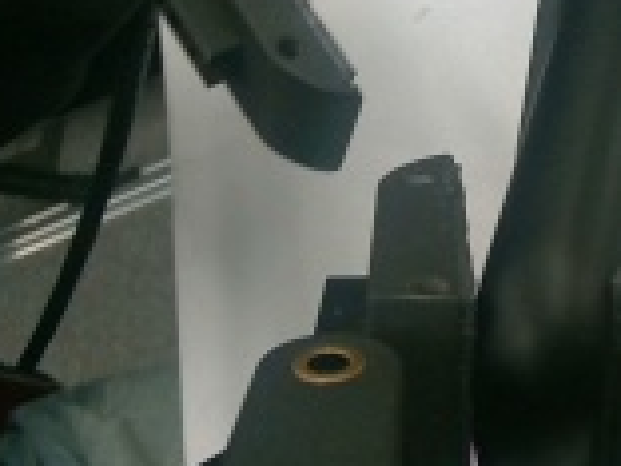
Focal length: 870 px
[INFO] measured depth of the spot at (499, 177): 32 centimeters.
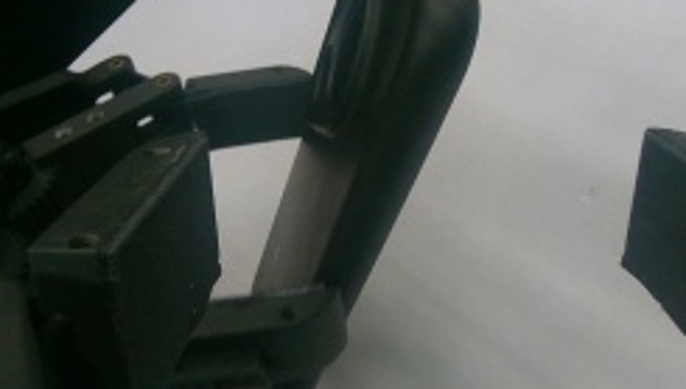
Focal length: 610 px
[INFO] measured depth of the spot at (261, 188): 32 centimeters.
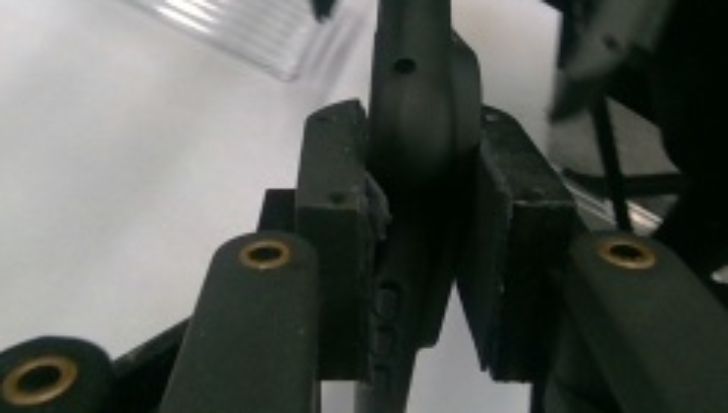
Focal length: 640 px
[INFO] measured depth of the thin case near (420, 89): 8 centimeters.
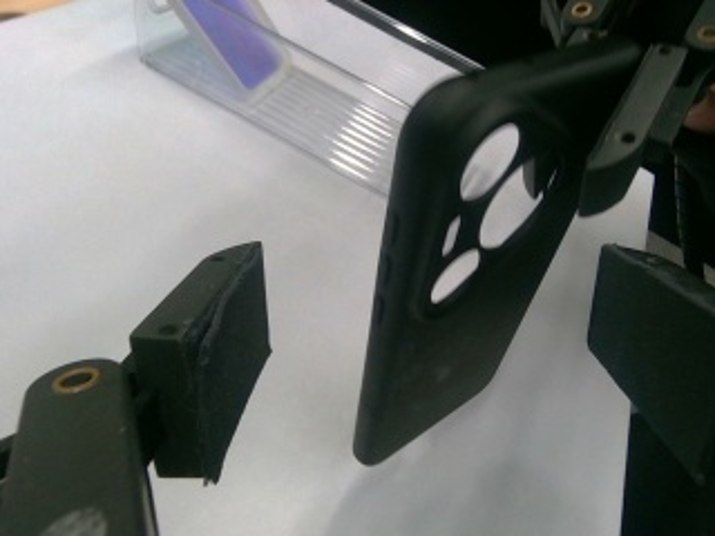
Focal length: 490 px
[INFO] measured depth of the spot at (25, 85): 32 centimeters.
